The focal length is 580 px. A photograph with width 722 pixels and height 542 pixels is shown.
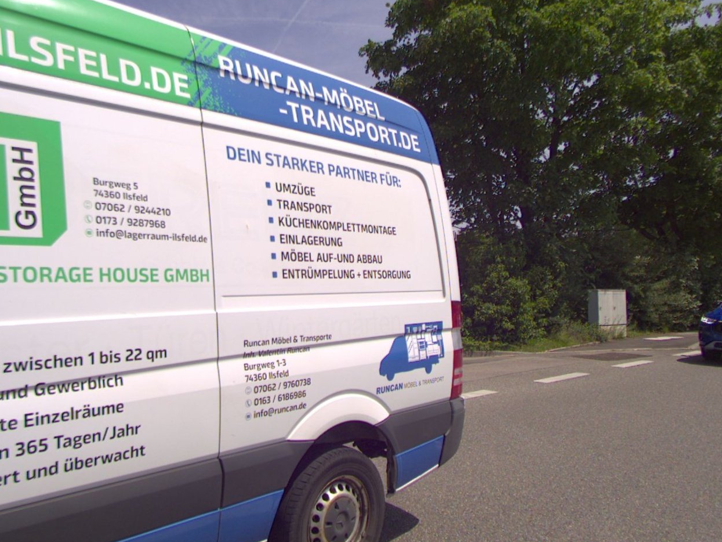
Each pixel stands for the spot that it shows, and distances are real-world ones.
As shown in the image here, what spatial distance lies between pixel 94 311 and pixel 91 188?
1.43 ft

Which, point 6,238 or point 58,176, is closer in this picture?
point 6,238

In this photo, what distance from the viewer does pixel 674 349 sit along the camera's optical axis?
49.5 ft

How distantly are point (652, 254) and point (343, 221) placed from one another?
18.9 metres

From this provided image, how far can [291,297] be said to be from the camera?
2.66m

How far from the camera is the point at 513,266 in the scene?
1591cm

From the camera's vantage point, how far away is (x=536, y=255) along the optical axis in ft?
54.8

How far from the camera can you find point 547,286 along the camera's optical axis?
16.6m

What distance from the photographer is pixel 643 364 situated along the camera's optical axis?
1213 cm

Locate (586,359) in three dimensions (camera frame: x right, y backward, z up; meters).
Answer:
(4.72, -12.90, -1.81)

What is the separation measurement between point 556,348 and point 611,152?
7.13 m

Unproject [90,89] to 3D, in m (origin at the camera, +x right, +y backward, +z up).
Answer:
(-1.00, -2.05, 0.65)

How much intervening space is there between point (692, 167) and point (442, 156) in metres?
18.6

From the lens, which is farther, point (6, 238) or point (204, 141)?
point (204, 141)

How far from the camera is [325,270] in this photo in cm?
283

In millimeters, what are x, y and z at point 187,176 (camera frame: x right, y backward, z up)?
(-725, -2330, 378)

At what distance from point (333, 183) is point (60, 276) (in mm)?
1470

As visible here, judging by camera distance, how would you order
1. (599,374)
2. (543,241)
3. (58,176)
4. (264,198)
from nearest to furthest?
(58,176) → (264,198) → (599,374) → (543,241)

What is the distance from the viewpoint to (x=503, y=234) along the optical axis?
1741 cm

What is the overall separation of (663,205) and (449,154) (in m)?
19.0

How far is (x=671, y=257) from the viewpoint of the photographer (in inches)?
780

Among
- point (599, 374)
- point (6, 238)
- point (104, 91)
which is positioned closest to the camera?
point (6, 238)

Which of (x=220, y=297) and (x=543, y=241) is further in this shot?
(x=543, y=241)
